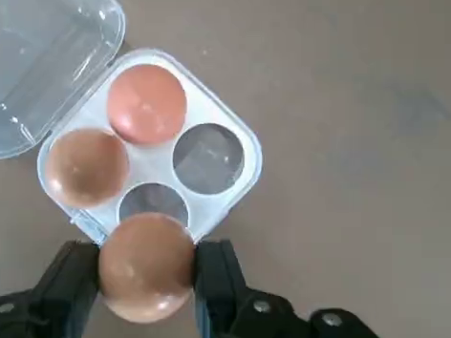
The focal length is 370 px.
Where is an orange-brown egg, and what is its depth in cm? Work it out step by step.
Pixel: (146, 258)
Opposite edges: (141, 323), (149, 213)
Size in pixels = √((149 − 141)² + (323 − 213)²) = 110 px
Actual size ≈ 3.8 cm
Depth = focal length × actual size ÷ size in pixels = 370 × 3.8 ÷ 110 = 12.8 cm
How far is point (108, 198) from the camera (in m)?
0.191
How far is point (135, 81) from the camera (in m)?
0.185
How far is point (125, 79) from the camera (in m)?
0.187
